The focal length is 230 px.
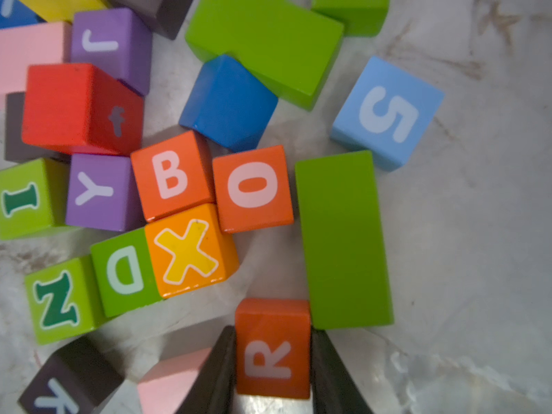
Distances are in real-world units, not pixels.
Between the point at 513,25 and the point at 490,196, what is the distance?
2.59 inches

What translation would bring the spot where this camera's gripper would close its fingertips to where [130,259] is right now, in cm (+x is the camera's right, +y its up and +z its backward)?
(-6.0, 3.0, 0.0)

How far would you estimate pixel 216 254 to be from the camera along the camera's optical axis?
88 mm

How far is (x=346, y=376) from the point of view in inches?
2.70

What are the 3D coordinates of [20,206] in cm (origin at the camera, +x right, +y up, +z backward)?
(-11.0, 0.0, -9.8)

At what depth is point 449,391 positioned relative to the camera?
0.094m

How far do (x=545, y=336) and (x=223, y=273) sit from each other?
0.126 m

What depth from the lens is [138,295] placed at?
0.095 meters

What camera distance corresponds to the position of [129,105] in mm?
103

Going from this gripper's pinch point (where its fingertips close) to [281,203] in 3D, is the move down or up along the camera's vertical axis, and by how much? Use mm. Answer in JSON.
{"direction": "up", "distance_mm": 51}

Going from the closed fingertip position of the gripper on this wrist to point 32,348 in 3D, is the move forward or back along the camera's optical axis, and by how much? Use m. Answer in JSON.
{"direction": "forward", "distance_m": 0.022}

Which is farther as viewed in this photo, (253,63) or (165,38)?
(165,38)

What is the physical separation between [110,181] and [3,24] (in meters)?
0.093

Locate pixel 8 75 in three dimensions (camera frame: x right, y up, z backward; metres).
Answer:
(-0.125, 0.058, -0.107)

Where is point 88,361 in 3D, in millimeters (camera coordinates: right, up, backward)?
(-86, -66, -106)

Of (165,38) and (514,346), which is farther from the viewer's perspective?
(165,38)

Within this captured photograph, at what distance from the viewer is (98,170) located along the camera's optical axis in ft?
0.323

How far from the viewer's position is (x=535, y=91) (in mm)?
94

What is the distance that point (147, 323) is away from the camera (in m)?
0.109

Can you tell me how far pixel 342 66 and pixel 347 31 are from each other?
1.3 centimetres

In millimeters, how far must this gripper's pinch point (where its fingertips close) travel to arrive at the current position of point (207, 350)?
33

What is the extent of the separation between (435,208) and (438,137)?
2.8 centimetres

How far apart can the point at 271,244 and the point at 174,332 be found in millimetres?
60

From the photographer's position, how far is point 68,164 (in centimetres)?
10.9
